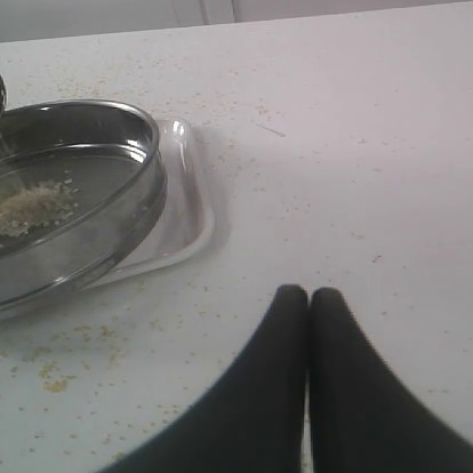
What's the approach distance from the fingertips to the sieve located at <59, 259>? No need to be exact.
Something like 19 cm.
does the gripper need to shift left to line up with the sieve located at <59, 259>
Yes
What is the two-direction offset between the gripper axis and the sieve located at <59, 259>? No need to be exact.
Go 14 cm left and 8 cm down.
